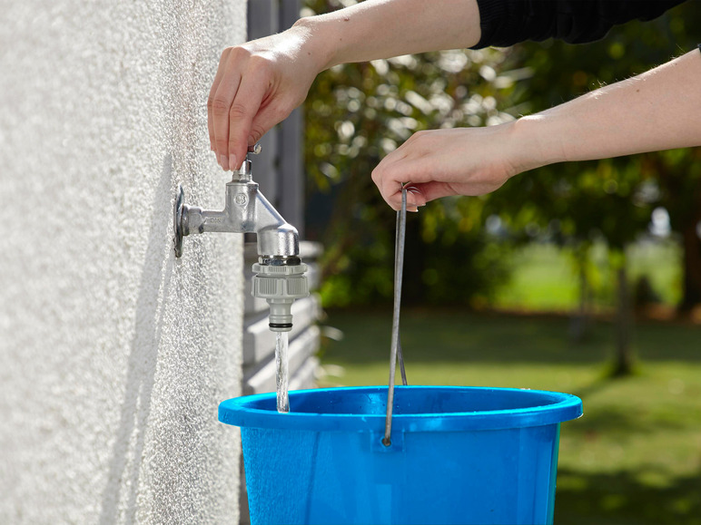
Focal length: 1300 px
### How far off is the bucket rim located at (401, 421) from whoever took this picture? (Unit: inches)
34.9

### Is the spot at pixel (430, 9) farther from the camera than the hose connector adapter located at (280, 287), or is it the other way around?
spot at pixel (430, 9)

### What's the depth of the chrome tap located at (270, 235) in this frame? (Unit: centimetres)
105.7

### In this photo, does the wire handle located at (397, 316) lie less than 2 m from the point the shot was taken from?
yep

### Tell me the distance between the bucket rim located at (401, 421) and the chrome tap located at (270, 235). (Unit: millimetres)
237

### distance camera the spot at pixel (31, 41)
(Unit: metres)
0.766

